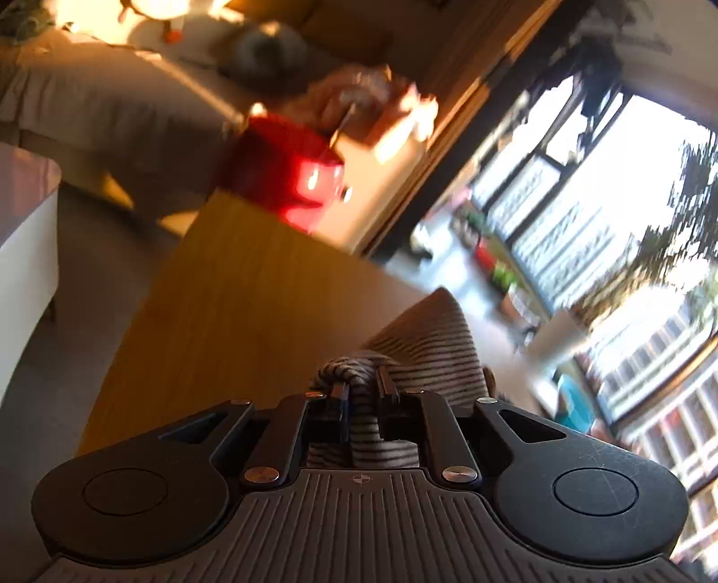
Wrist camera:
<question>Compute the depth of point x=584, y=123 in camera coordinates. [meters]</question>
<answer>approx. 2.280 m</answer>
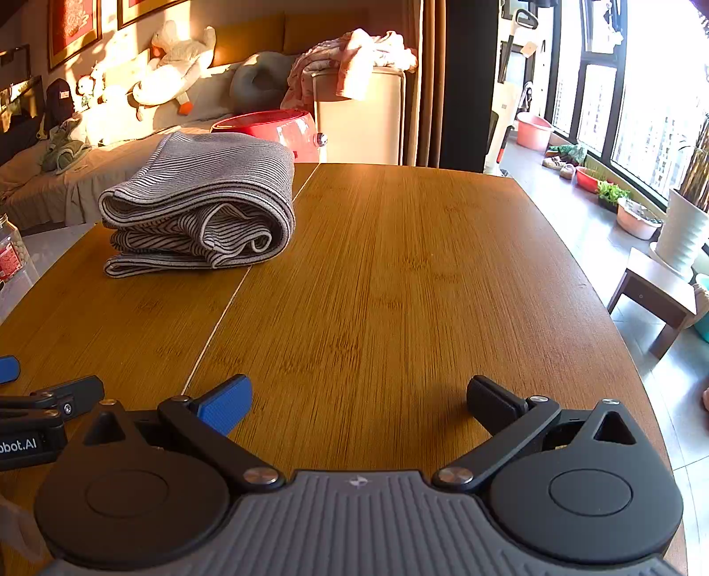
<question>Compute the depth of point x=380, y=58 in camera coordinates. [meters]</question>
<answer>approx. 0.712 m</answer>
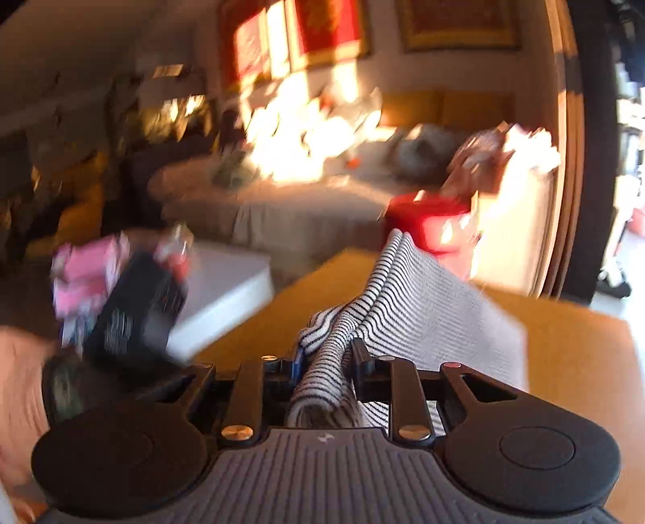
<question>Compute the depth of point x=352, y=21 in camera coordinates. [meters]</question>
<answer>approx. 1.406 m</answer>
